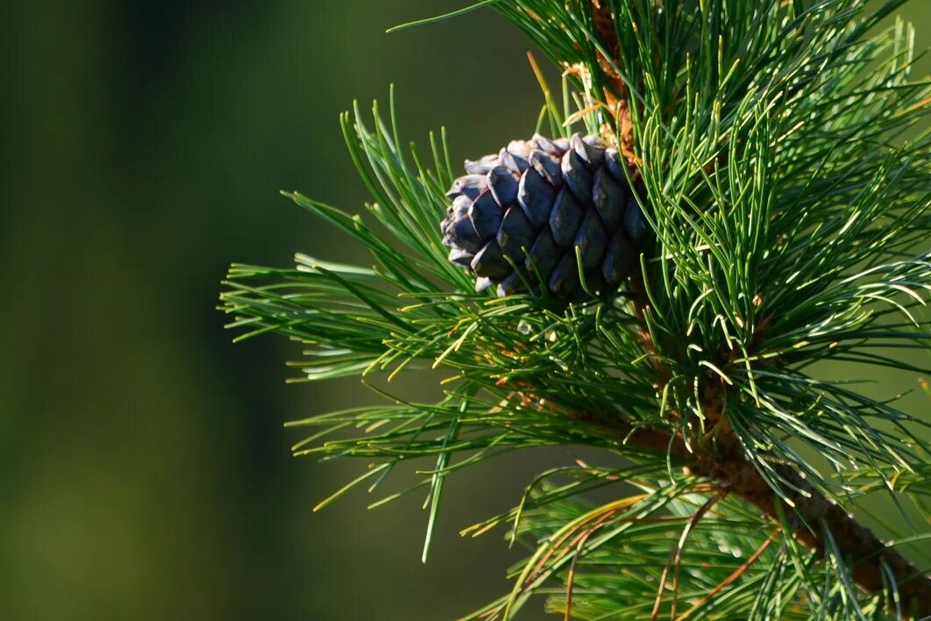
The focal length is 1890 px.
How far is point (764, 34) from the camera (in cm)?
65.4
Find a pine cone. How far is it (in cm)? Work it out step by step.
Pixel: (545, 217)
Opposite edges: (444, 219), (643, 219)
Size in the image = 643 - 444 = 199 px
Physical size ~ 6.5 cm
Depth = focal length * physical size / size in the image = 1890 * 6.5 / 199 = 61.7 cm
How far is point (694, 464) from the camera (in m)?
0.650
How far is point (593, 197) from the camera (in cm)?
61.8
